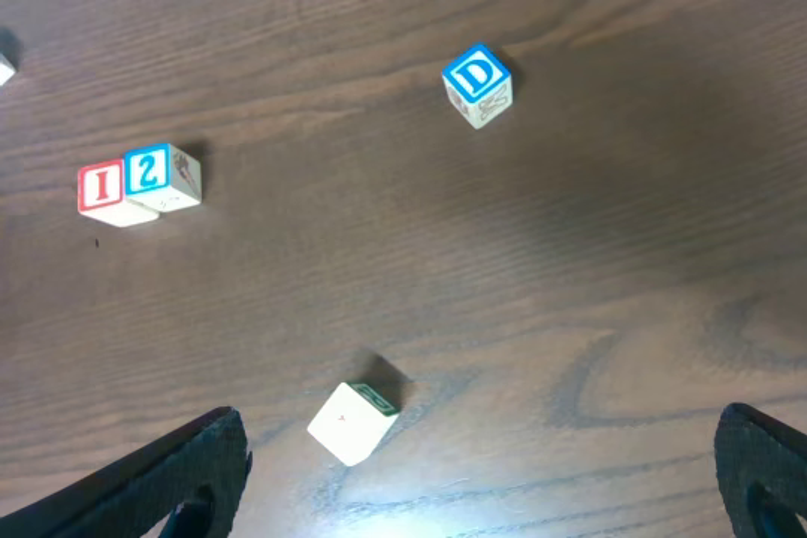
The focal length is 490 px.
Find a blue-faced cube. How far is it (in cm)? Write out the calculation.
Location: (165, 174)
Edge pixels: (161, 144), (164, 211)
Apparent span = √((164 - 161)² + (211 - 144)²) = 67 px
Actual span ≈ 4.2 cm
Distance from the camera = focal length × actual span / apparent span = 490 × 4.2 / 67 = 30.7 cm
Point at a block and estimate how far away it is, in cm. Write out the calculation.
Location: (475, 76)
Edge pixels: (457, 58), (500, 112)
Apparent span = √((500 - 457)² + (112 - 58)²) = 69 px
Actual span ≈ 4.0 cm
Distance from the camera = focal length × actual span / apparent span = 490 × 4.0 / 69 = 28.4 cm
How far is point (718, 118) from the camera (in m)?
0.285
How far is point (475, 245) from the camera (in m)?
0.286
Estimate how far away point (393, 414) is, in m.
0.257
